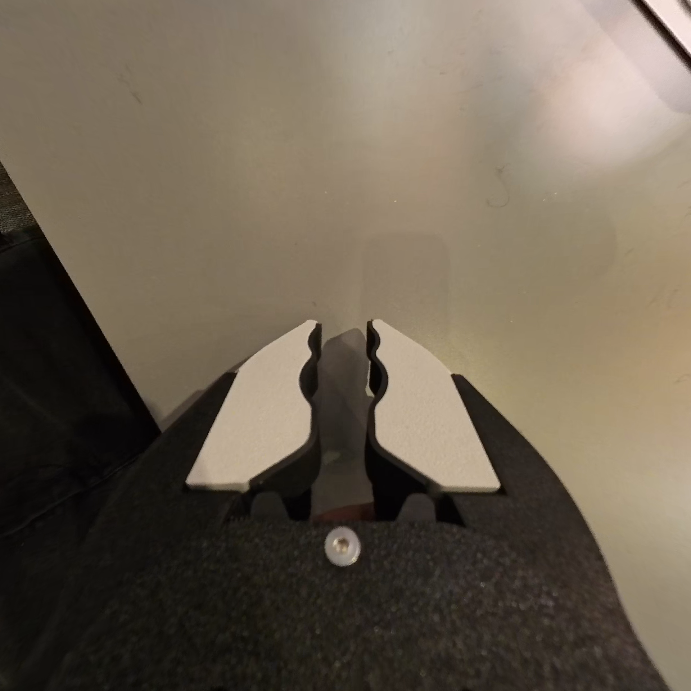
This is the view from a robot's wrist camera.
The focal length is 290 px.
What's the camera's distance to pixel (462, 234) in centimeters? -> 17.9
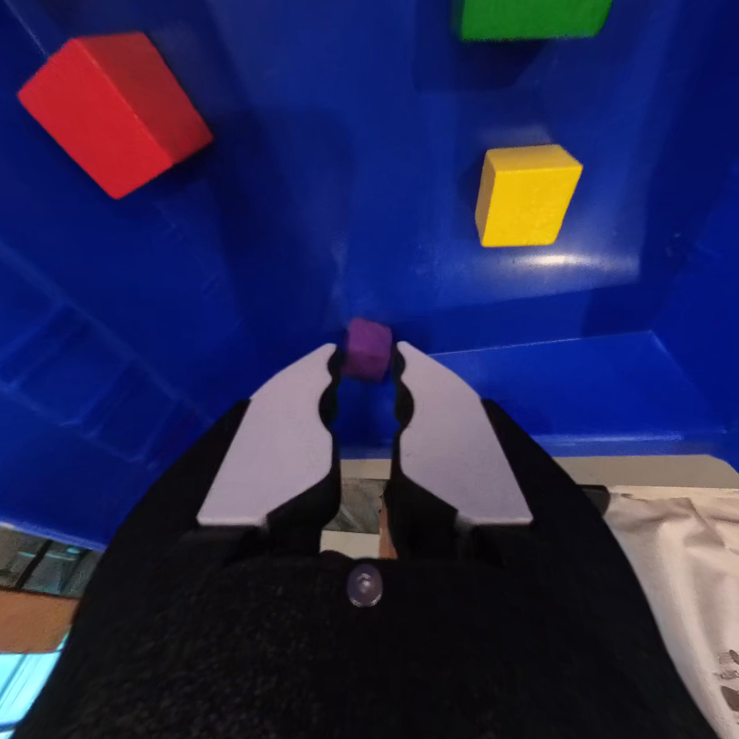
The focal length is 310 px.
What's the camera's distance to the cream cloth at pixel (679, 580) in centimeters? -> 40.5
